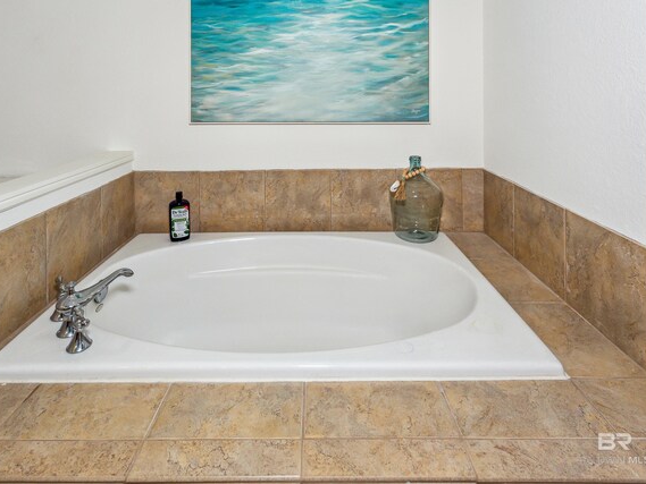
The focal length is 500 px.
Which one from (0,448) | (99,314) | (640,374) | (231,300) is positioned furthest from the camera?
(231,300)

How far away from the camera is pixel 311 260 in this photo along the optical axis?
6.78 feet

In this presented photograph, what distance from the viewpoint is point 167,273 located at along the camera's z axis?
1937 millimetres

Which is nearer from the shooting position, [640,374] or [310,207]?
[640,374]

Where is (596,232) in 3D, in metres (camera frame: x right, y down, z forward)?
(0.68, -0.02, 1.27)

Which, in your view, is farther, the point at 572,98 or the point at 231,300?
the point at 231,300

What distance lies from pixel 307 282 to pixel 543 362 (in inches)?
44.0

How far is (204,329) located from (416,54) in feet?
4.77

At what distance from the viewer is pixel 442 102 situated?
2.21 meters

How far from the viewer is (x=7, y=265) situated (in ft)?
4.10

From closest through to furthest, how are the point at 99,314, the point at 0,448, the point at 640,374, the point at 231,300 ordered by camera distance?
the point at 0,448, the point at 640,374, the point at 99,314, the point at 231,300

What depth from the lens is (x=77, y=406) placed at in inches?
36.9

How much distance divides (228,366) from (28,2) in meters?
1.93

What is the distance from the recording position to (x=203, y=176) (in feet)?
7.15

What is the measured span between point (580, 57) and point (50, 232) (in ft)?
5.10

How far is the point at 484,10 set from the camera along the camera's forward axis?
7.10ft

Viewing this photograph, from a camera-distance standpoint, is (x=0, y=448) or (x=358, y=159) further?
(x=358, y=159)

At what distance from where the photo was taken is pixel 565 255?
1.44 metres

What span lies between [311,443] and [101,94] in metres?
1.86

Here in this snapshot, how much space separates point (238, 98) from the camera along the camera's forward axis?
216 centimetres

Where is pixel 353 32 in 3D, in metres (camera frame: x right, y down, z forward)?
(0.13, -0.90, 2.15)

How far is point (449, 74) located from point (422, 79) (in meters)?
0.12

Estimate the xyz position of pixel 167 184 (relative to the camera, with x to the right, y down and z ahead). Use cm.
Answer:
(-68, -25, 218)
